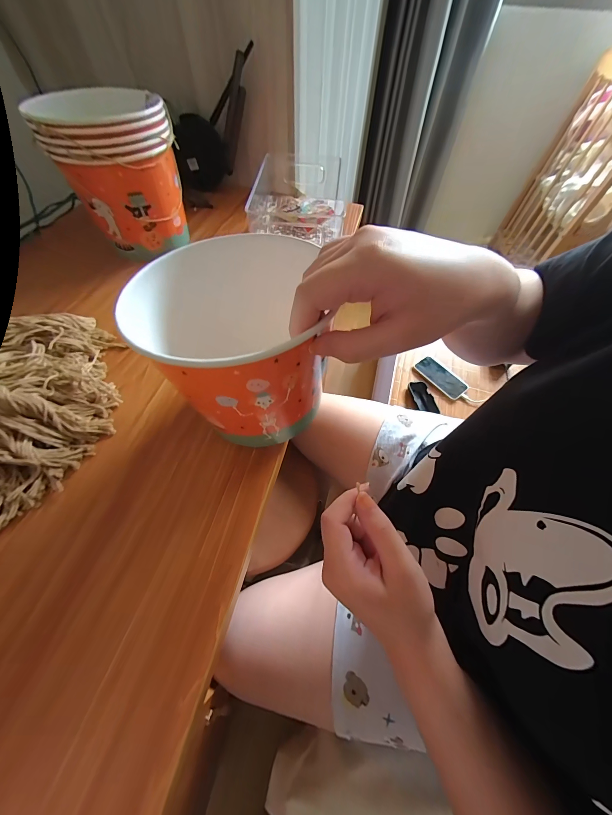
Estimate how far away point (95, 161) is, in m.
0.368
